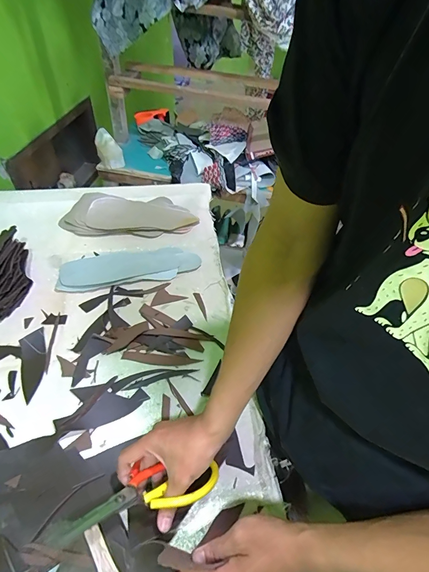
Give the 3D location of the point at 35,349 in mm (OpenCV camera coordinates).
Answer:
(-315, 113, 588)

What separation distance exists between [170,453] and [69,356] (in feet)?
0.916

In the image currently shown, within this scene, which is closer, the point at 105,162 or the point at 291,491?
the point at 291,491

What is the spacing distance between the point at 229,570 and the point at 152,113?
4.539ft

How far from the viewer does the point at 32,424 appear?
1.662ft

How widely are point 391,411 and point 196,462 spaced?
23.6cm

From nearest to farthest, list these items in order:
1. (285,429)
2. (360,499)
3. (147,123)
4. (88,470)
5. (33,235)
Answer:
(360,499)
(285,429)
(88,470)
(33,235)
(147,123)

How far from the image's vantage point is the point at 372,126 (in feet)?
0.686

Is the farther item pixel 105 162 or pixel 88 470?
pixel 105 162

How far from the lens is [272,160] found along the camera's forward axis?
1203 millimetres

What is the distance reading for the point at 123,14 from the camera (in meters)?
0.913

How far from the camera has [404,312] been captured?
0.246 m

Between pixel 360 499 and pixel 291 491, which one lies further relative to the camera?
pixel 291 491

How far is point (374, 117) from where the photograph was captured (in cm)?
20.5

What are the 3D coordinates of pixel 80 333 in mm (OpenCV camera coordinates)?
(-250, 89, 623)

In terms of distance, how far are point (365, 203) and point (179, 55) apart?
265.2 centimetres

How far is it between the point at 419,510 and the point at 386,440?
0.284ft

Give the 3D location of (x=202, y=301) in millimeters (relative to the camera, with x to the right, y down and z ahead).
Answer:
(-24, 32, 690)

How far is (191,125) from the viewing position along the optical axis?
1.309m

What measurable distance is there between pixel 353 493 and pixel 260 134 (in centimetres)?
115.9

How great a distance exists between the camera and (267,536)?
0.350 m

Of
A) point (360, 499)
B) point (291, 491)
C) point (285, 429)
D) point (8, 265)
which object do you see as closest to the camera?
point (360, 499)

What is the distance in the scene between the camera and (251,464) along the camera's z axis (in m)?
0.499
